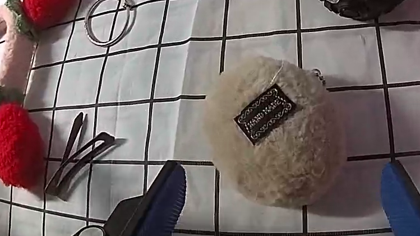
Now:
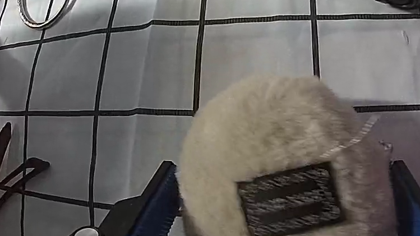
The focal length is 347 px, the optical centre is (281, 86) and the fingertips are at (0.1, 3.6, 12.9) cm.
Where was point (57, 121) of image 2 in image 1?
[120, 109]
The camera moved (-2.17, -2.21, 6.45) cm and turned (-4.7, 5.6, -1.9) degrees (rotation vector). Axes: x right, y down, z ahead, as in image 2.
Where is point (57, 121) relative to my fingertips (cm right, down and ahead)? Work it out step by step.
Same point in image 1: (120, 109)
Lens distortion: too large to triangulate
Estimated depth ≈ 13.6 cm
Right of the camera ≈ -10.4 cm
Down from the camera ≈ 1.7 cm
Offset = (right, down, depth) - fingertips = (-10.4, 1.7, 13.6) - (0.1, 3.6, 12.9) = (-10.5, -1.9, 0.7) cm
Between the fingers? no
